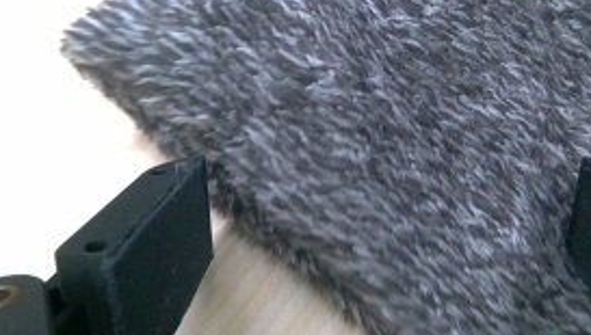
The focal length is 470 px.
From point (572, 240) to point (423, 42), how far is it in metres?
0.059

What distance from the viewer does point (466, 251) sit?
3.80 inches

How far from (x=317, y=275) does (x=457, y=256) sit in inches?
1.20

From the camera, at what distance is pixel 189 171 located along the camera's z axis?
88 millimetres

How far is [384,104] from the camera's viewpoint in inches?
4.32

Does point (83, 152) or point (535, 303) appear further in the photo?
point (83, 152)

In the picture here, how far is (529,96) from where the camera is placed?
10.7cm

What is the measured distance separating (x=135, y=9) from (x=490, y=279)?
0.105 metres

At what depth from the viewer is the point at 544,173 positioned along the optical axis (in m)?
0.100

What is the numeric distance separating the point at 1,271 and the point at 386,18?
0.351ft

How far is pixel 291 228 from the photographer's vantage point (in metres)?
0.103

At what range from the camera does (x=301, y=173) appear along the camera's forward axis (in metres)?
0.106

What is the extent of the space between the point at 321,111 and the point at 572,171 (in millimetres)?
59

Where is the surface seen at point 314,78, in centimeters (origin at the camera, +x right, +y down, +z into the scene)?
(0.5, -2.1, 11.2)

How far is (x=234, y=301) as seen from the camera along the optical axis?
0.346 feet

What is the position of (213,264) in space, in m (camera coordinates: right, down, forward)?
(-0.018, 0.022, 0.109)

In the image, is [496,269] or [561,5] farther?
[561,5]

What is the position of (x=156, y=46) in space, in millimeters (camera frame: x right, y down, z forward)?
(-33, -29, 117)

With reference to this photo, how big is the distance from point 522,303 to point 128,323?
74 mm

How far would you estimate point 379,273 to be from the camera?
0.097 m
